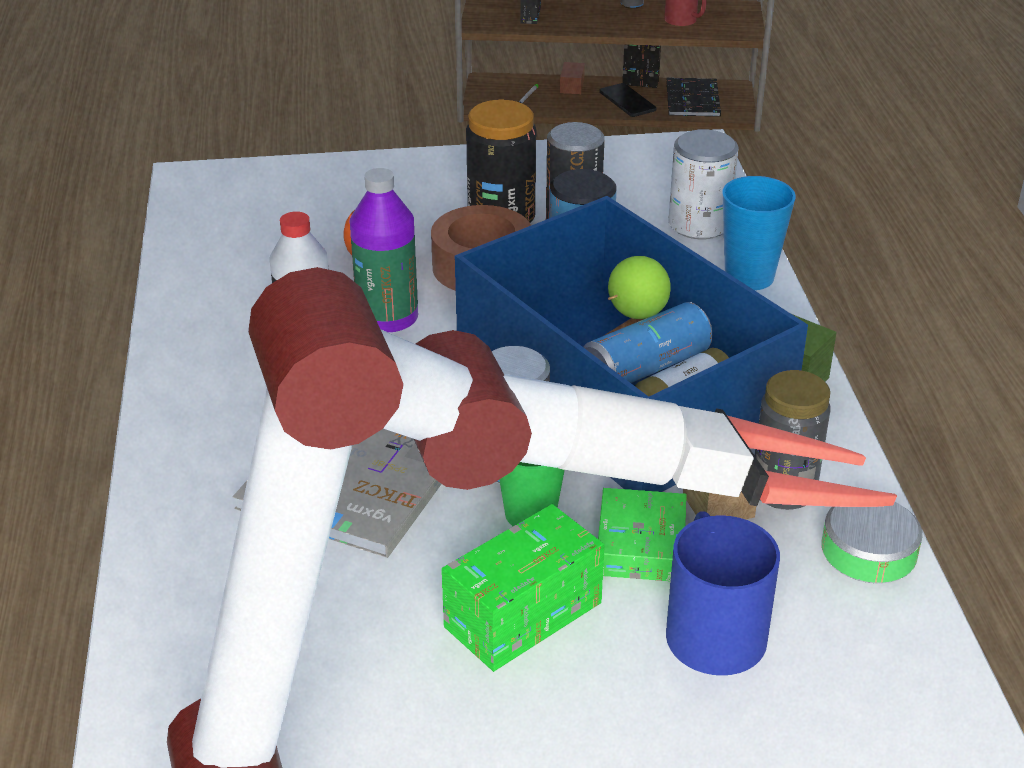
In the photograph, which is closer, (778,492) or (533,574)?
(778,492)

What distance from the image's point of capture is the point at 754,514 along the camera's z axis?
4.551ft

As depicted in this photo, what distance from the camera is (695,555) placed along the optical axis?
1.263m

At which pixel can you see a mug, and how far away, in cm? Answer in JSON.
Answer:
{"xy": [718, 613], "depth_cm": 119.6}

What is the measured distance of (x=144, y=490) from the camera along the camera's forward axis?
1.422 meters

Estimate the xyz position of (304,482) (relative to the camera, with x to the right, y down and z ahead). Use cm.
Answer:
(-11.7, 5.5, 84.6)

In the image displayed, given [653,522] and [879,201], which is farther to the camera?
[879,201]

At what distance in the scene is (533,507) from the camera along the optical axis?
1.354m

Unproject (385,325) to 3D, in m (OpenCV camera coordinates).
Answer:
(-0.136, -0.063, 1.619)

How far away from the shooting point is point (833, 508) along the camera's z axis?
1.350 m

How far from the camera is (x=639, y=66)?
3551mm

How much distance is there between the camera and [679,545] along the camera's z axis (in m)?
1.231

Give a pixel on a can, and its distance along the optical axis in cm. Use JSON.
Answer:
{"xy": [701, 182], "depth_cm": 172.5}

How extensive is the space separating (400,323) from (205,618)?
44.9 centimetres

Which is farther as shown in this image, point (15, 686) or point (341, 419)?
point (15, 686)

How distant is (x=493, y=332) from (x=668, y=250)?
20.4 cm

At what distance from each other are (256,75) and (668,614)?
8.848 ft

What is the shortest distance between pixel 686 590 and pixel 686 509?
0.205 metres

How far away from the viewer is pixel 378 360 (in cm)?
79.8
